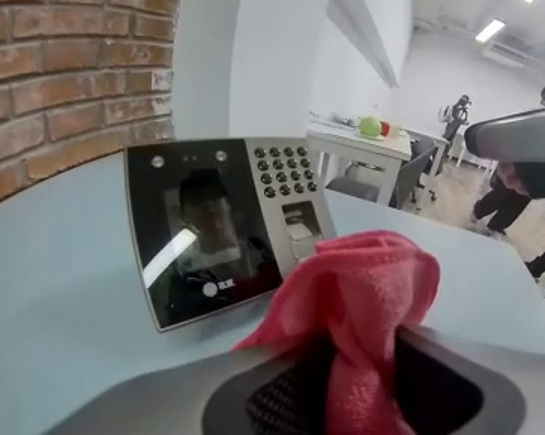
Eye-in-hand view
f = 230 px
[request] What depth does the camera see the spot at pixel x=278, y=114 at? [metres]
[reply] 0.632m.
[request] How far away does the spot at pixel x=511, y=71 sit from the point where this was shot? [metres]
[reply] 2.367m.
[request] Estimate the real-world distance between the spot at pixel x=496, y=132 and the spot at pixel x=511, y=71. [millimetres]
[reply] 5774mm.
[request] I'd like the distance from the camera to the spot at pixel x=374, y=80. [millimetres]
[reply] 2265mm.
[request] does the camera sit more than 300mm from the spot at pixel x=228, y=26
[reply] Yes.
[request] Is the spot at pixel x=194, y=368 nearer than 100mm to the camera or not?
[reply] Yes.
